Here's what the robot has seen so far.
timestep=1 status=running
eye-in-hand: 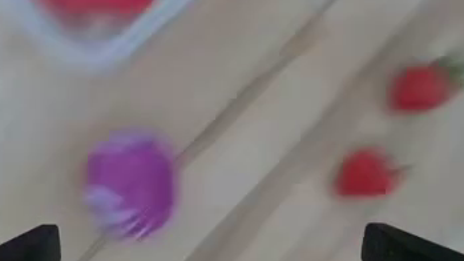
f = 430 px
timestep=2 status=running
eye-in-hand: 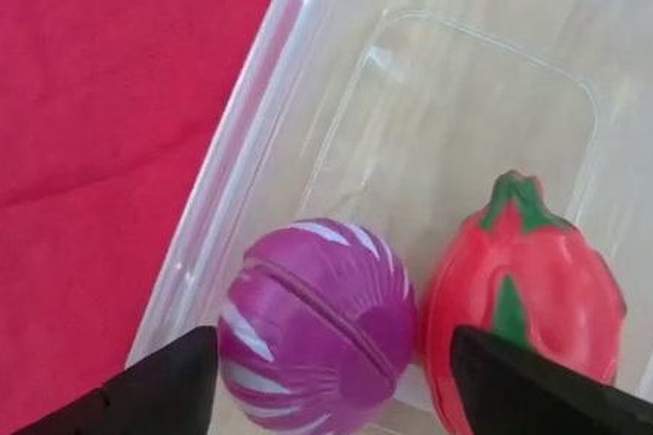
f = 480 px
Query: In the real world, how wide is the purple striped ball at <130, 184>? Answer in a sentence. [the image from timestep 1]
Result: The purple striped ball at <130, 184> is approximately 44 millimetres in width.
